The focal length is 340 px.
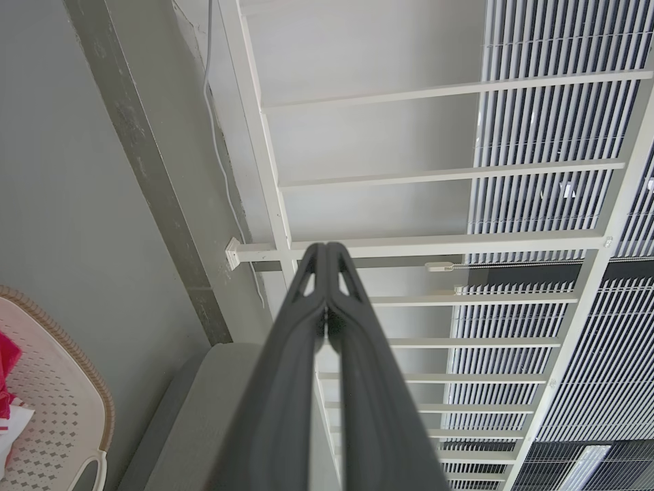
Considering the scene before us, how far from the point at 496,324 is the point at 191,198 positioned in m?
1.01

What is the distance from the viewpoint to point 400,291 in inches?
47.80

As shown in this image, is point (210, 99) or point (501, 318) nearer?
point (210, 99)

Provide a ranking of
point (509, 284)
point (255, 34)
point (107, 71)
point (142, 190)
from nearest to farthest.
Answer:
point (107, 71) < point (142, 190) < point (255, 34) < point (509, 284)

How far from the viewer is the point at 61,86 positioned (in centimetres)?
50.6

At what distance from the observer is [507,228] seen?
0.93 metres

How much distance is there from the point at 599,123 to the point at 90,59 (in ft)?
3.52

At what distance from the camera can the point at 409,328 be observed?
4.065 feet

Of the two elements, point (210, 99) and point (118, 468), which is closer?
point (118, 468)

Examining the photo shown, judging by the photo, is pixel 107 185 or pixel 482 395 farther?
pixel 482 395

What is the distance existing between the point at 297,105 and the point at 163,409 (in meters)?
0.69

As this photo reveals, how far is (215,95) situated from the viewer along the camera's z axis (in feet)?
3.06

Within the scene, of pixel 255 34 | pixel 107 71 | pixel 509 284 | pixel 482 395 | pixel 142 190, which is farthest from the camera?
pixel 482 395

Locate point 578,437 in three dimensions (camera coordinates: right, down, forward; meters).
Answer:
(1.094, 0.837, 1.461)

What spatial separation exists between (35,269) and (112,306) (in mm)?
168

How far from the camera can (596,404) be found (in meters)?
1.33

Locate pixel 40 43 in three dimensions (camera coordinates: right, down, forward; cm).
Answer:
(-44.4, -31.2, 46.8)

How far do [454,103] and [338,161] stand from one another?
1.192 feet

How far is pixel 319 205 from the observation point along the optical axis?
113.5 centimetres

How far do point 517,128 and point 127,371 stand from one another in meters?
1.00

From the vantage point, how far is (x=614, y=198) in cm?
76.7

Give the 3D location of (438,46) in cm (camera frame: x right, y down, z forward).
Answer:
(28.6, -51.1, 84.1)

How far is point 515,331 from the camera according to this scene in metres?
1.13
